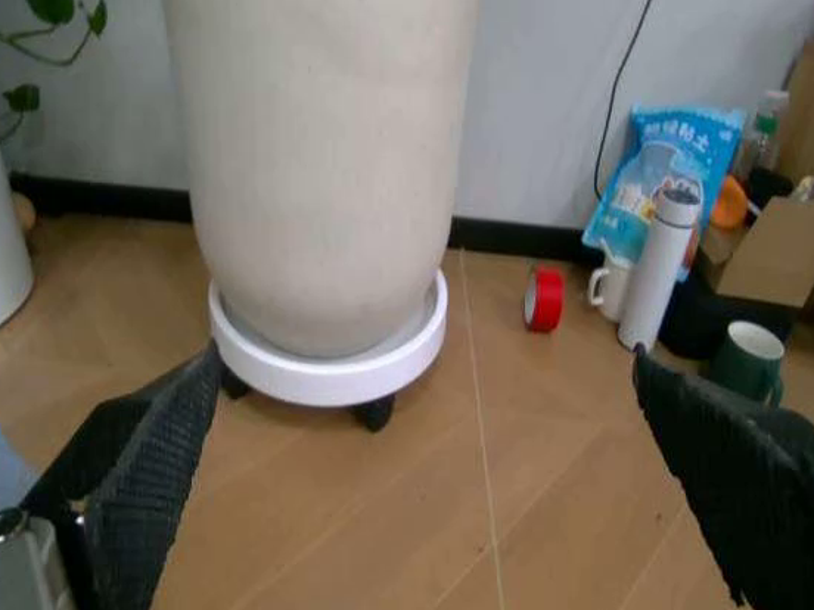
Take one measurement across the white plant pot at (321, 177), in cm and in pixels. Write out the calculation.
True size ≈ 34.7 cm
Edge pixels: (190, 177), (454, 177)
Size in the image = 454 - 190 = 264 px
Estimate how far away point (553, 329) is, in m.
0.92
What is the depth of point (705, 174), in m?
0.89
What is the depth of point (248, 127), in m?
0.52
